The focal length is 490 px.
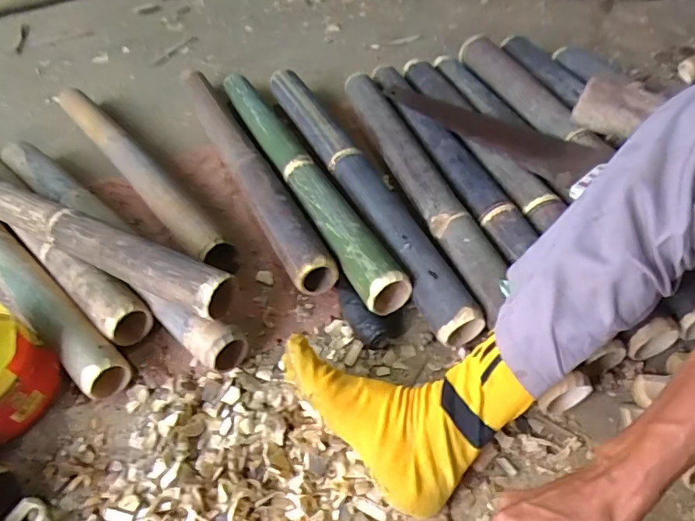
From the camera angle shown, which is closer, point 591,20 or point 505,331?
point 505,331

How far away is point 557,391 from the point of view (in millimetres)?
475

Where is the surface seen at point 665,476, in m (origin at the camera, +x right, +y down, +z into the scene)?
(0.200, 0.136, 0.309)

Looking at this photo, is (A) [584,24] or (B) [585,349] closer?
(B) [585,349]

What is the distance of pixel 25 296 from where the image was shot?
629mm

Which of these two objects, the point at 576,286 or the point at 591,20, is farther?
the point at 591,20

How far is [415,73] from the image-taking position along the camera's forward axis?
885 millimetres

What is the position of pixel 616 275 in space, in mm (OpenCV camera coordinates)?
(221, 12, 402)

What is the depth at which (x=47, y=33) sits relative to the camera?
53.58 inches

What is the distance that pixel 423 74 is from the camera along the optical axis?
88.3 cm

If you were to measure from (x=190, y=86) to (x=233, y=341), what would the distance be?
27.04 inches

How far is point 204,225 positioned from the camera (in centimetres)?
66.5

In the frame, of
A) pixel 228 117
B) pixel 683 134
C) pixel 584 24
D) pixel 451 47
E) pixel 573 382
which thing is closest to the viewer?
pixel 683 134

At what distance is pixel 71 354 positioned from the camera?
22.18 inches

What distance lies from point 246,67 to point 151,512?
968 millimetres

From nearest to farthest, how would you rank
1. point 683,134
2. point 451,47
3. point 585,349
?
point 683,134 → point 585,349 → point 451,47

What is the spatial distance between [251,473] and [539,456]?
292mm

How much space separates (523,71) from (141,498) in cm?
83.1

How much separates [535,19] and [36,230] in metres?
1.12

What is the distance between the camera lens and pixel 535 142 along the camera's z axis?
2.329 feet

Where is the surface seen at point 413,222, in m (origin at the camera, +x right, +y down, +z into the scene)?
(0.087, -0.051, 0.651)

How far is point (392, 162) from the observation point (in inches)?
29.97

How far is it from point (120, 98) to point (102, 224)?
0.59 meters
